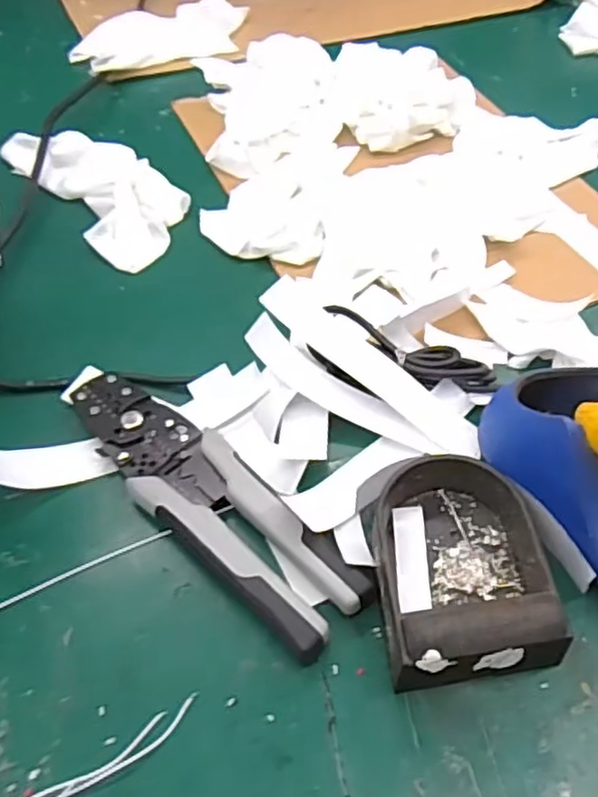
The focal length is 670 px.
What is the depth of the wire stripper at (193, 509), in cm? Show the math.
Opposite edges: (67, 390), (327, 642)
Real size ≈ 18.2 cm
Size in pixels = √((327 - 67)² + (642 - 390)²) = 362 px
Depth = focal length × real size / size in pixels = 670 × 18.2 / 362 = 33.7 cm
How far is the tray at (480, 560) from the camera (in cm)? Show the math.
Opposite edges: (447, 456), (485, 676)
Real size ≈ 10.5 cm
Size in pixels = √((485 - 447)² + (676 - 456)²) = 223 px
Depth = focal length × real size / size in pixels = 670 × 10.5 / 223 = 31.5 cm
